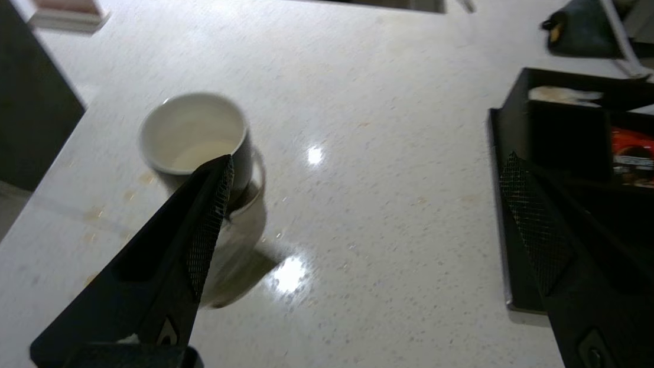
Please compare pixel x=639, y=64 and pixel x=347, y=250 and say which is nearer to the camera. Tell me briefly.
Pixel x=347, y=250 is in front.

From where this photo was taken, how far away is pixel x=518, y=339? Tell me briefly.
Somewhere near 31.5 cm.

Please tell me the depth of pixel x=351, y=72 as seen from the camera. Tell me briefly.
Pixel x=351, y=72 sits about 49.7 cm away.

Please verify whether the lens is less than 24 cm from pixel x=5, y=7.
No.

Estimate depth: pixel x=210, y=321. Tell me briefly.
About 32.9 cm from the camera.

